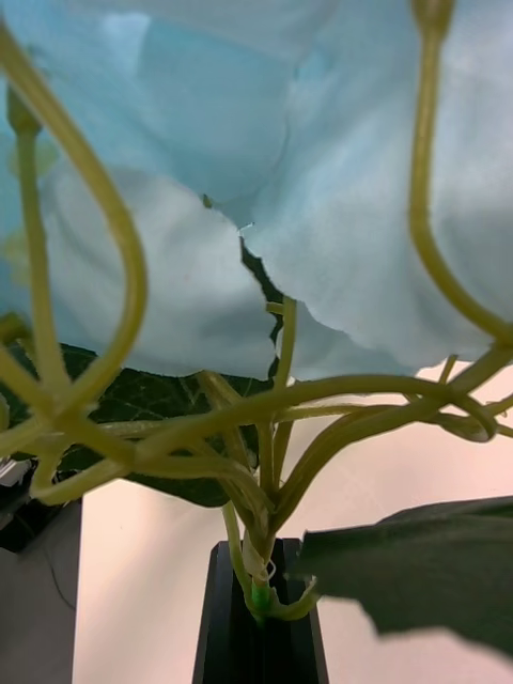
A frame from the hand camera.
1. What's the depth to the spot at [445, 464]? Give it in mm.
Roughly 415 mm.
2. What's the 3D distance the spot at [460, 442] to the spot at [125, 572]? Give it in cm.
I'd say 47.5 cm.
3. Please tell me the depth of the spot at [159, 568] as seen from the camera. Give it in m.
The spot at [159, 568] sits about 0.553 m away.
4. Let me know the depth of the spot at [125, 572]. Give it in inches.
Estimated at 23.1 in.
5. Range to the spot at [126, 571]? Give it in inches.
Somewhere near 23.1 in.
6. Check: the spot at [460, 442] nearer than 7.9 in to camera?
no
